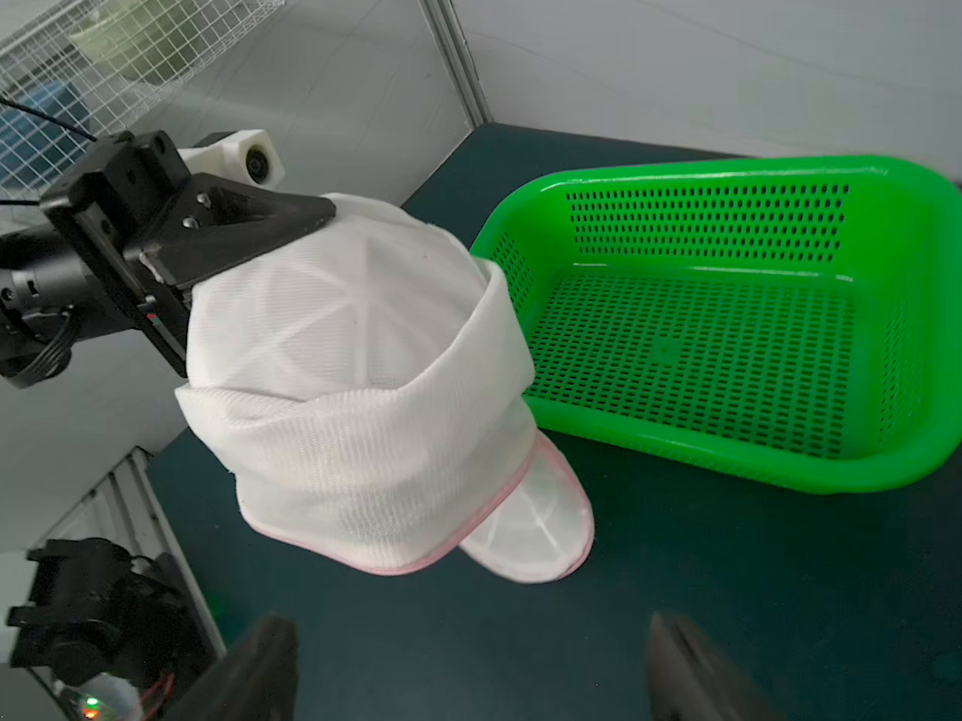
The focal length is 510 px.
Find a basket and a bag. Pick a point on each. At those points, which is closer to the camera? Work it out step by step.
Basket: at (948, 306), depth: about 31.4 cm
Bag: at (348, 399), depth: about 19.1 cm
Depths: 19.1 < 31.4
Closer to the camera: bag
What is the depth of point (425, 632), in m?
0.418
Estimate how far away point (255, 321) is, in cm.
20.1
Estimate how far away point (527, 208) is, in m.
0.553
